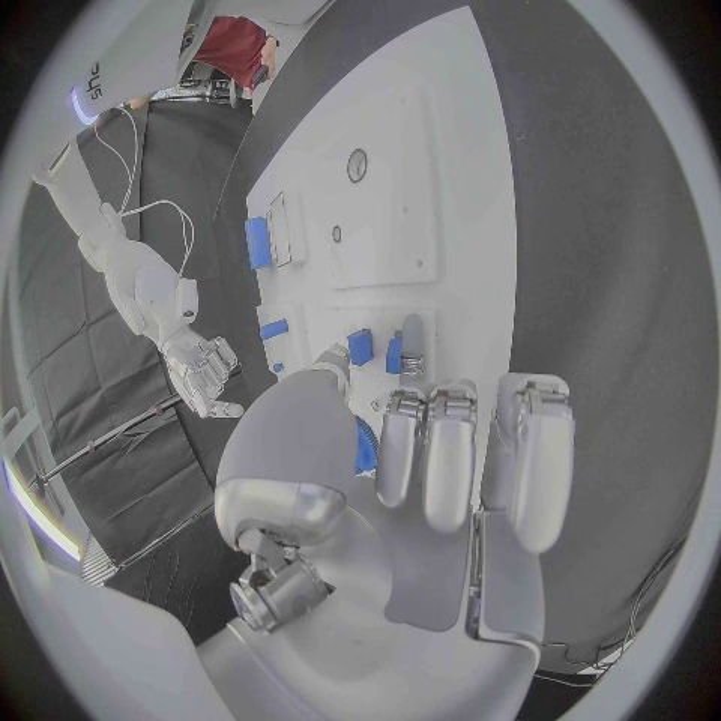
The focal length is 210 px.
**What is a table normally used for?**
Putting things on

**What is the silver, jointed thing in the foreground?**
A robot hand

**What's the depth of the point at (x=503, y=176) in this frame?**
8.0 cm

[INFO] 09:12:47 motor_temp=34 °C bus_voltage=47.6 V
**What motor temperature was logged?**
The logged motor temperature was 34 °C.

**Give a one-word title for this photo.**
Robotics

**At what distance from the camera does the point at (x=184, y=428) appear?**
84.9 cm

